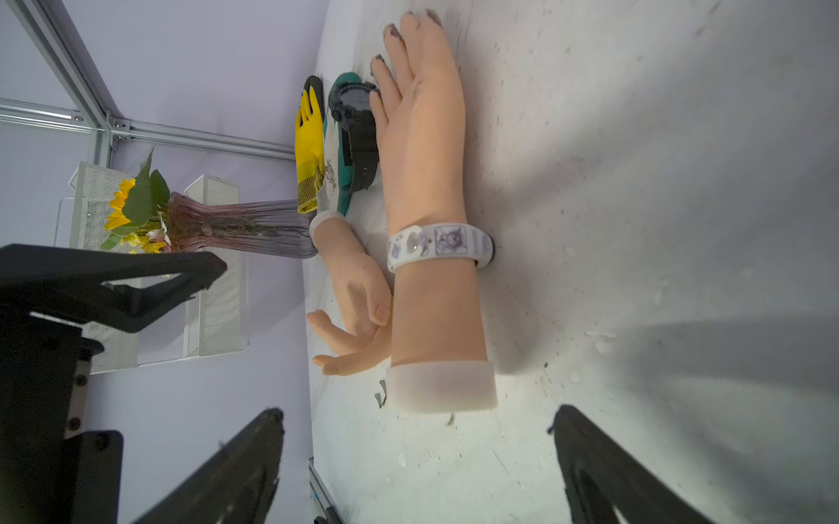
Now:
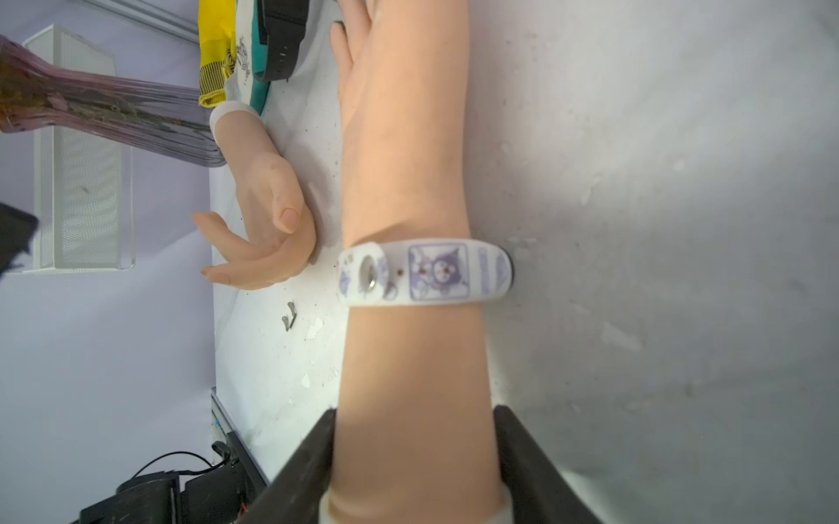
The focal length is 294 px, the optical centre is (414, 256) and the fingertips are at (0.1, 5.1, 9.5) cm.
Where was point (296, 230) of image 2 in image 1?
[387, 322]
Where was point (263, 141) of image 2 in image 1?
[352, 242]
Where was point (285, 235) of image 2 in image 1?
[378, 326]
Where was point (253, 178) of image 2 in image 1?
[348, 277]
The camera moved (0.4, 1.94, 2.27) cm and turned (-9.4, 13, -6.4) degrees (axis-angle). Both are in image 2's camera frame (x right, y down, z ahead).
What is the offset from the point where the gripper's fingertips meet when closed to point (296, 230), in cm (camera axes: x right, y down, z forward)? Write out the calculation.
In image 1: (387, 322)
Lens distortion: small, but non-square pixels can throw off triangulation
Depth ≈ 19.4 cm
Right of the camera = (x - centre x) × depth / focal length = (296 - 414) × 19.4 / 294 = -7.8 cm
Down from the camera = (y - centre y) × depth / focal length = (230 - 256) × 19.4 / 294 = -1.7 cm
From the fingertips = (right, down, depth) - fingertips = (-7.8, -1.7, 19.4) - (0.1, 5.1, 9.5) = (-7.9, -6.8, 9.9) cm
Between the fingers? no
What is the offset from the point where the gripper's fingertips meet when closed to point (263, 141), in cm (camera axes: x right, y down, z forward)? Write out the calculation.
In image 1: (352, 242)
Lens distortion: small, but non-square pixels can throw off triangulation
Depth ≈ 26.5 cm
Right of the camera ≈ -13.6 cm
Down from the camera ≈ -9.6 cm
From the fingertips = (right, down, depth) - fingertips = (-13.6, -9.6, 26.5) - (0.1, 5.1, 9.5) = (-13.7, -14.7, 17.0) cm
Between the fingers? no
